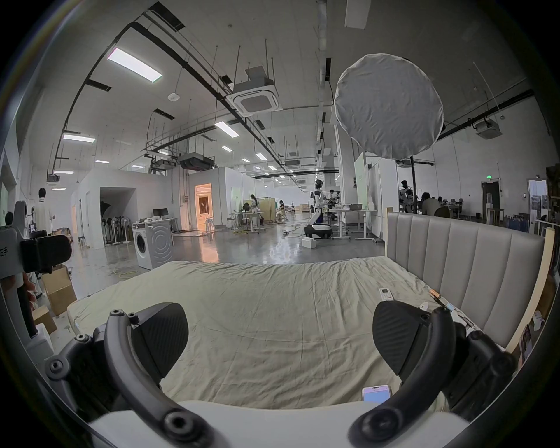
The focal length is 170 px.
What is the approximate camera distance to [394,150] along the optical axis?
102.3 centimetres

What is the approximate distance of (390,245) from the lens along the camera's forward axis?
104.2 centimetres

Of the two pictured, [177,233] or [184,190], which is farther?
[184,190]

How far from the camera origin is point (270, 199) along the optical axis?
7877 mm

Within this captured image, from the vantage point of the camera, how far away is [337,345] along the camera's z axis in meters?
0.416

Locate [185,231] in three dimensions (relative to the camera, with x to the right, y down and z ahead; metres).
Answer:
(-4.470, 0.345, 7.048)

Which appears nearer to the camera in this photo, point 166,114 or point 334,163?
point 166,114

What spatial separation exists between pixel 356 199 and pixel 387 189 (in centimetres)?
296.8

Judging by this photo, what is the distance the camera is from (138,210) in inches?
212.87

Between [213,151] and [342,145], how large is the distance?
6.159m

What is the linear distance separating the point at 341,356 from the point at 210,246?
14.518ft

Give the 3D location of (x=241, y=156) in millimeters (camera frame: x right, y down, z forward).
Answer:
(-2093, -3615, 8232)

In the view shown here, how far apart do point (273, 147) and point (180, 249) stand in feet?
23.729

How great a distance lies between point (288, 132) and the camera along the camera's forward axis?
7859 mm

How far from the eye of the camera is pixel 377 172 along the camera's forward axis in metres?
3.276

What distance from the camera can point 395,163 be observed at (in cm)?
218.7

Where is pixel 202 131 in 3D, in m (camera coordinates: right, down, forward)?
(-2.649, -3.156, 4.714)

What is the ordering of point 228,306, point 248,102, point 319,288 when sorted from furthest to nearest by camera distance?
point 248,102 → point 319,288 → point 228,306

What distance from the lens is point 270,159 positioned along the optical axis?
819.6 centimetres

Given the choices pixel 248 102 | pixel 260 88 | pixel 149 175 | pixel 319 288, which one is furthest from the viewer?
pixel 149 175

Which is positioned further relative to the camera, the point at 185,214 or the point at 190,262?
the point at 185,214

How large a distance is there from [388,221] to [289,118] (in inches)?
293.76

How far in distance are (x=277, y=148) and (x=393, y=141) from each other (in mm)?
8579
